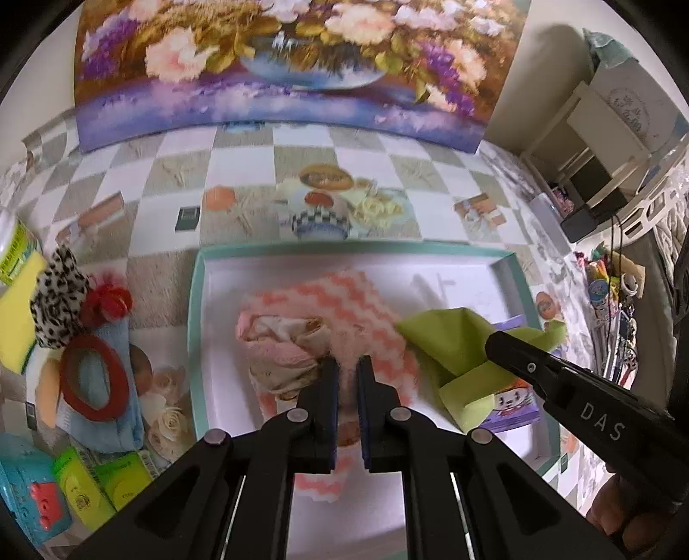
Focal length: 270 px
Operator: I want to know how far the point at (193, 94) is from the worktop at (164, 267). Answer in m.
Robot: 0.208 m
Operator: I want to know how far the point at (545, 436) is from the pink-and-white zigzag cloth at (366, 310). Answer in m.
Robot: 0.240 m
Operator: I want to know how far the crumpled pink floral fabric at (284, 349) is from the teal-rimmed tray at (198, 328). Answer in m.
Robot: 0.062 m
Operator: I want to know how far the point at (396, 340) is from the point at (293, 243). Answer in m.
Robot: 0.094 m
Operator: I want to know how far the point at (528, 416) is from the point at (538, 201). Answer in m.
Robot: 0.363 m
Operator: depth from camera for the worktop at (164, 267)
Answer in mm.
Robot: 167 mm
